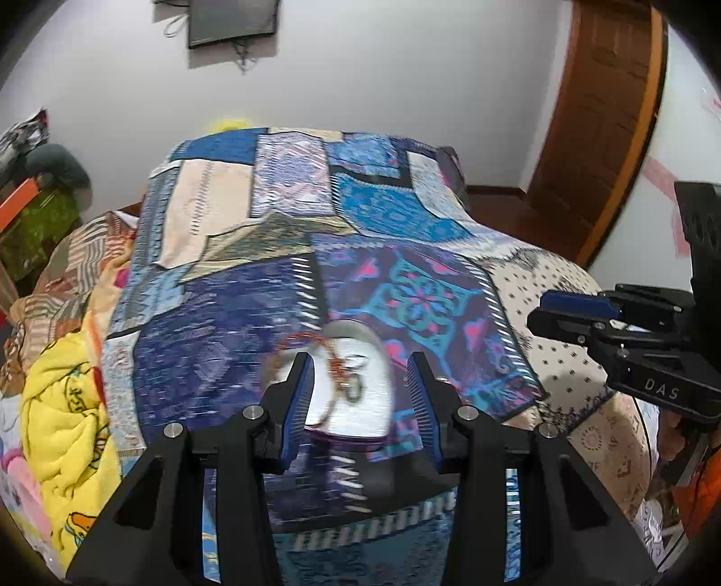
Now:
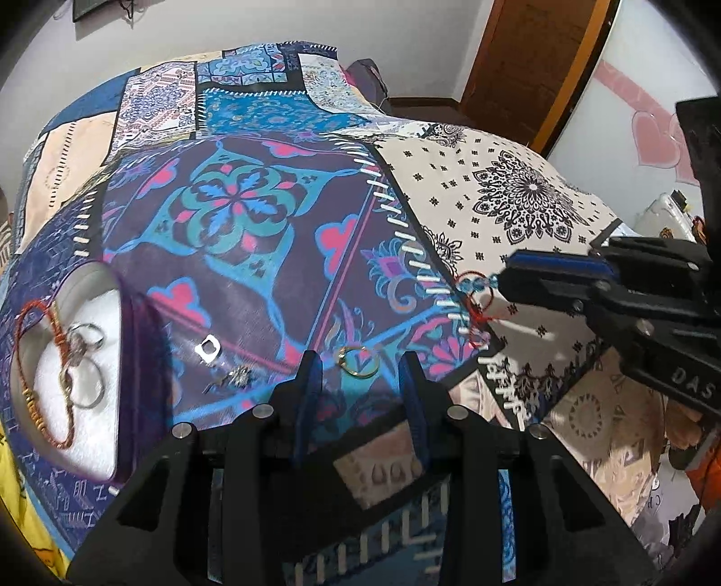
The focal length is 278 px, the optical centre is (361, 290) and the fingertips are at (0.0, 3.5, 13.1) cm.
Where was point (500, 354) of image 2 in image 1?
[546, 400]
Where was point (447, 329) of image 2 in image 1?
[522, 383]
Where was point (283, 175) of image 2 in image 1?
[445, 288]
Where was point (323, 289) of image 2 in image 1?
[467, 356]
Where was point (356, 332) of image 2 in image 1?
[481, 380]
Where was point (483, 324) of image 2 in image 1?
[539, 384]
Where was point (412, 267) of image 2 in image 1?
[506, 350]
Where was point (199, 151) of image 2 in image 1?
[387, 256]
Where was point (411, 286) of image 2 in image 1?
[506, 359]
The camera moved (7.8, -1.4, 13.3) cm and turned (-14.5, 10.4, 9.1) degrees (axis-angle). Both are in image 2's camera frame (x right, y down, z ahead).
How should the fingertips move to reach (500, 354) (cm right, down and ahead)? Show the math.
Match in image 1: (546, 400)
Lens distortion: too large to triangulate
Depth by eye ~ 14.2 cm
Right of the camera ~ 8.0 cm
Down from the camera ~ 3.7 cm
From the fingertips = (right, down, depth) - fingertips = (8.0, 3.7, 14.2) - (0.0, 3.5, 13.1) = (8.0, 0.2, 1.1) cm
If I closed now, would that point be between the fingertips? no
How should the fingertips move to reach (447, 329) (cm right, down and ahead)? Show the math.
Match in image 1: (522, 383)
Lens distortion: too large to triangulate
Depth by eye ~ 14.3 cm
Right of the camera ~ 4.6 cm
Down from the camera ~ 2.1 cm
From the fingertips = (right, down, depth) - fingertips = (4.6, 2.1, 14.3) - (0.0, 3.5, 13.1) = (4.6, -1.4, 1.2) cm
If I closed now, would that point be between the fingertips? no
